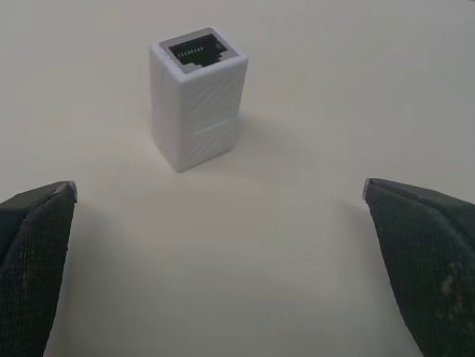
Q1. Give the pixel coordinates of the white coupler. Not visible? Then just say "absent".
A1. (x=198, y=96)

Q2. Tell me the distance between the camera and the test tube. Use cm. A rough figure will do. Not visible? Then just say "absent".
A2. absent

